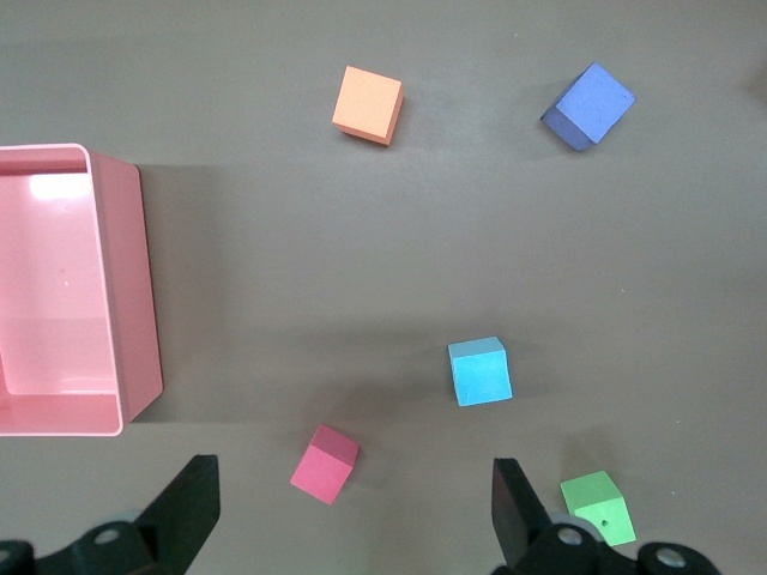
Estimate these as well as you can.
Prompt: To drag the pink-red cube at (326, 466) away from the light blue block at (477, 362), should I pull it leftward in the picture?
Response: Yes

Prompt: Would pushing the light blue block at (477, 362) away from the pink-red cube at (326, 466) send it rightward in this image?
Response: Yes

